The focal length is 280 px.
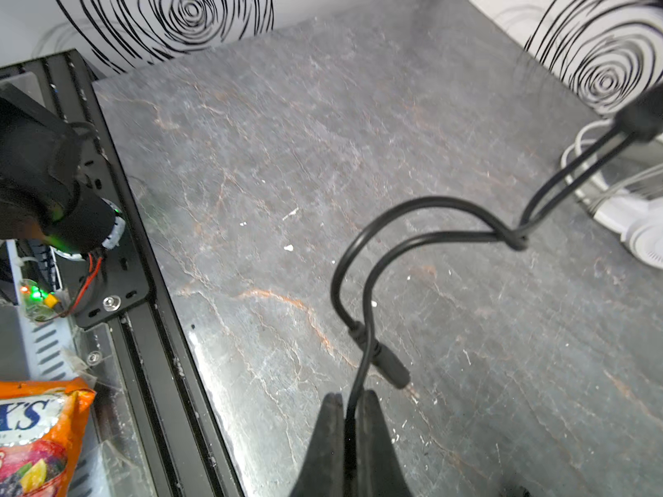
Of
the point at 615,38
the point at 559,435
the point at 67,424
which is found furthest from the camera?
the point at 615,38

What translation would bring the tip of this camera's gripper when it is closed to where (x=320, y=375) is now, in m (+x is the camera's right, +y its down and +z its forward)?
(-0.015, 0.072, 0.193)

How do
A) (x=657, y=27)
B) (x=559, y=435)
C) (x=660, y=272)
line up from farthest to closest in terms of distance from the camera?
1. (x=657, y=27)
2. (x=660, y=272)
3. (x=559, y=435)

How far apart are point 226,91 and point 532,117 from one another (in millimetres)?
497

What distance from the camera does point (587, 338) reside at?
309mm

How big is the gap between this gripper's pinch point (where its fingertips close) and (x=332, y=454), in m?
0.030

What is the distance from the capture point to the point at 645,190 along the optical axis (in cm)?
34.4

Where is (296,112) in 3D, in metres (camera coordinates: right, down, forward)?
(-0.052, -0.194, 0.425)

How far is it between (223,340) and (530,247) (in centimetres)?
39.0

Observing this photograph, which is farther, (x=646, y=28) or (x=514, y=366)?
(x=646, y=28)

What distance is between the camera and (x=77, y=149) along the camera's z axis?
255mm

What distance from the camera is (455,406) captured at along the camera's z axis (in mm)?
280

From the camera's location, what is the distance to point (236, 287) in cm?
32.0

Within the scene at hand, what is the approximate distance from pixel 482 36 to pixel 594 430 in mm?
617

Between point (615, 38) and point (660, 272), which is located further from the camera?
point (615, 38)

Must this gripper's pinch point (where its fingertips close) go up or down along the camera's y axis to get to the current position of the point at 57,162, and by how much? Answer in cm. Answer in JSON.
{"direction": "up", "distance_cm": 11.4}

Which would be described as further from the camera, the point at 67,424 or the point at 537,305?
the point at 537,305

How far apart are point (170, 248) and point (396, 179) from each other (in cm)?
29.6

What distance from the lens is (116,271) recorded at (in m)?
0.313

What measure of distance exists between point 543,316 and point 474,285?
0.087m

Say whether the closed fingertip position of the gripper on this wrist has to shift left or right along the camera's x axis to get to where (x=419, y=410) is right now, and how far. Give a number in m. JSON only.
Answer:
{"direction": "right", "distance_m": 0.085}

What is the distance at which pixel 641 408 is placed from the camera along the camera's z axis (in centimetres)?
28.2

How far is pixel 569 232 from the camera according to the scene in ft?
1.188

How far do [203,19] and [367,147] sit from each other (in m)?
0.375

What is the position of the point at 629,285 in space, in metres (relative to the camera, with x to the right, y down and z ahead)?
(0.385, 0.044, 0.335)

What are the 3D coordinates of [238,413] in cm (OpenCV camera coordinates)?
(-8.8, 14.8, 27.4)

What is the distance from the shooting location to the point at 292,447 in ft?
0.865
